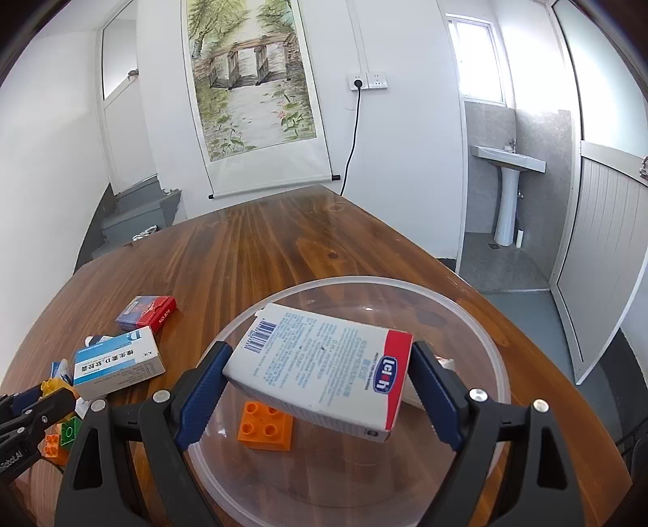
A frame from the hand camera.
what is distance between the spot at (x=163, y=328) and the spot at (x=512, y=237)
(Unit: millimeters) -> 2305mm
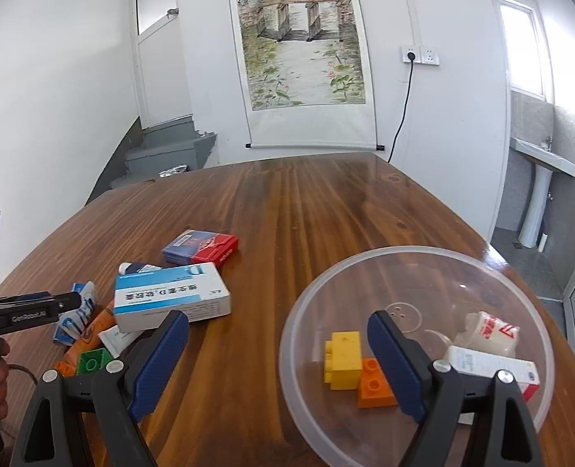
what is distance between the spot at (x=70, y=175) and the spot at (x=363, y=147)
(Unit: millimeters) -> 1937mm
